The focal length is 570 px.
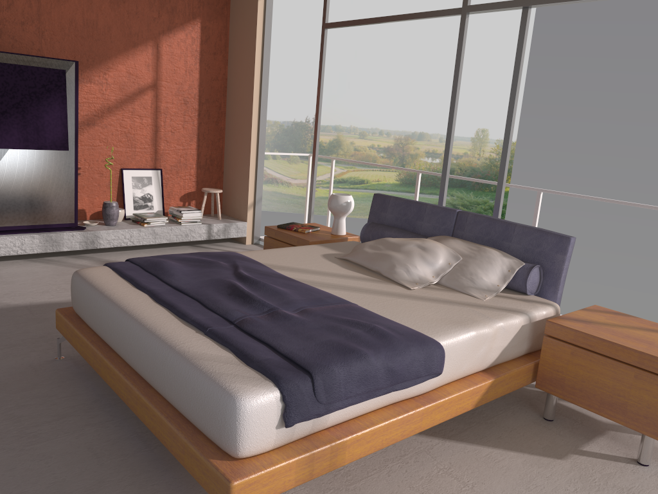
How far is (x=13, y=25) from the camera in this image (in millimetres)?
5239

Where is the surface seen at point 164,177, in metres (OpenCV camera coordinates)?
(-1.88, -0.79, 6.50)

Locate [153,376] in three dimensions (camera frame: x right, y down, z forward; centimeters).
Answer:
(-74, 54, 239)

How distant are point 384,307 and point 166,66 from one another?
4.49m

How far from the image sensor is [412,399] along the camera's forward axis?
2554 millimetres

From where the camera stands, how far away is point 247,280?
3080mm

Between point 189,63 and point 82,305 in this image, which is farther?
point 189,63

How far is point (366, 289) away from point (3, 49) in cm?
427

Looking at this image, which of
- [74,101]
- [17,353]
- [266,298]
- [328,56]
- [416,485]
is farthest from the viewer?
[328,56]

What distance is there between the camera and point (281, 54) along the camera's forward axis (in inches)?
881

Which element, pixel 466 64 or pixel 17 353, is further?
pixel 466 64

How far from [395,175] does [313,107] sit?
171 inches

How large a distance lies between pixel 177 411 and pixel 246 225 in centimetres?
448

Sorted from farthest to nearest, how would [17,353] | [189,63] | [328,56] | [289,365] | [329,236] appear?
[328,56] → [189,63] → [329,236] → [17,353] → [289,365]

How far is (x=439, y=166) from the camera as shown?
23.4 meters

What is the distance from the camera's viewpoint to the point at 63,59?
5.22 metres

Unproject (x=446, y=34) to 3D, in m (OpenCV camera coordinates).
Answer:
(4.62, -8.32, 22.32)

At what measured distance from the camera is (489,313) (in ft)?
9.90

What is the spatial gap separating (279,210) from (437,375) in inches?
843

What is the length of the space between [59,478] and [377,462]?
1.34m

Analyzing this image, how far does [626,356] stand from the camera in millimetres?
2710

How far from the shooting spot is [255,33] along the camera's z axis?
623 centimetres

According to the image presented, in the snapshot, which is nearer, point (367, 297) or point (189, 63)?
point (367, 297)
